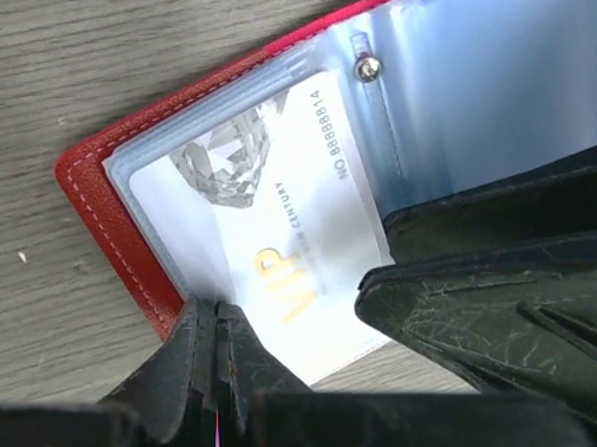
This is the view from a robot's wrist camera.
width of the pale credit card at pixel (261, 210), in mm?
That'd be about 56 millimeters.
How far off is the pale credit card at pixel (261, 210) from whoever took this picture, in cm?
That's 13.8 centimeters.
